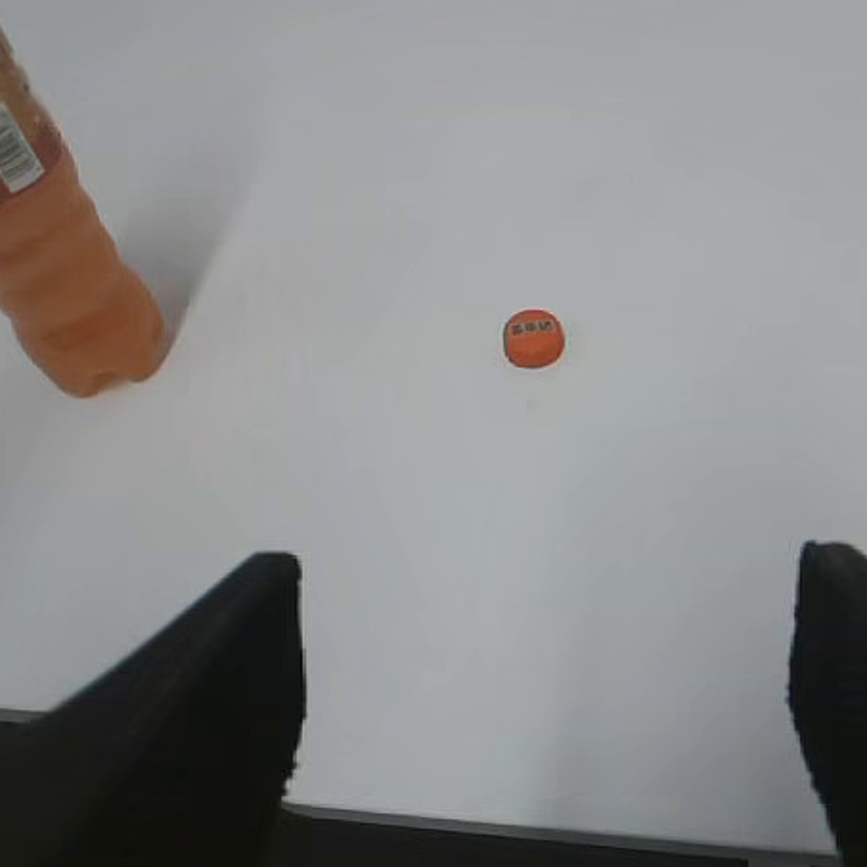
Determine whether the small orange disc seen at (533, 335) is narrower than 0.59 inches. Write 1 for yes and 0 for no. 0
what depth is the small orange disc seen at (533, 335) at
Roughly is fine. 45 centimetres
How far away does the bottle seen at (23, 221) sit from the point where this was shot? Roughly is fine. 38 centimetres
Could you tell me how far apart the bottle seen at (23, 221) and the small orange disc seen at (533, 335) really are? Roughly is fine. 22 centimetres
